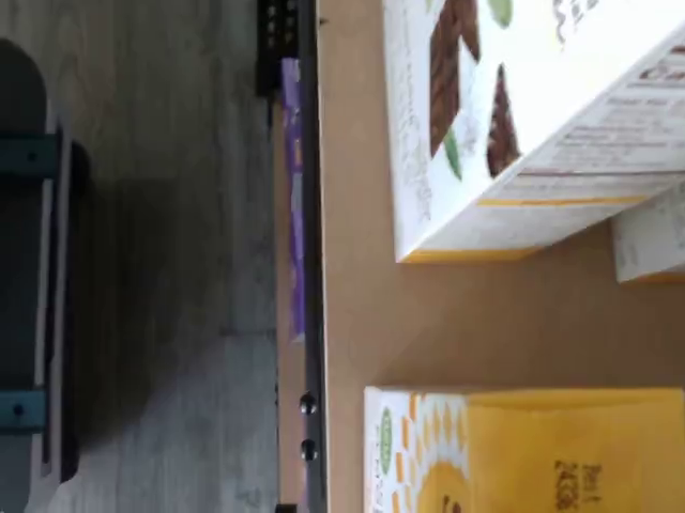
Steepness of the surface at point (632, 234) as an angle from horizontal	89°
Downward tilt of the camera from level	77°
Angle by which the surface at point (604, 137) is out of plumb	0°
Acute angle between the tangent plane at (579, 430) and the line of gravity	89°
